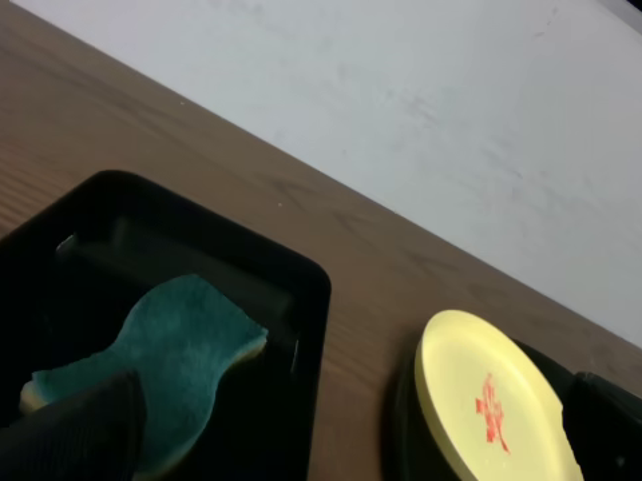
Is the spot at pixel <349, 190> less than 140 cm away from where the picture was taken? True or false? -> True.
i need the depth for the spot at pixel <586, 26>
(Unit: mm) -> 470 mm.
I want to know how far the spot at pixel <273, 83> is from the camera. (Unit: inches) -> 21.0 in.
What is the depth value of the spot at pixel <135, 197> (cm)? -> 32.2 cm.
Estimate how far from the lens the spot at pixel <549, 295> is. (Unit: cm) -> 66.3 cm.
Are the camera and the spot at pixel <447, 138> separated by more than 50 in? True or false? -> False.
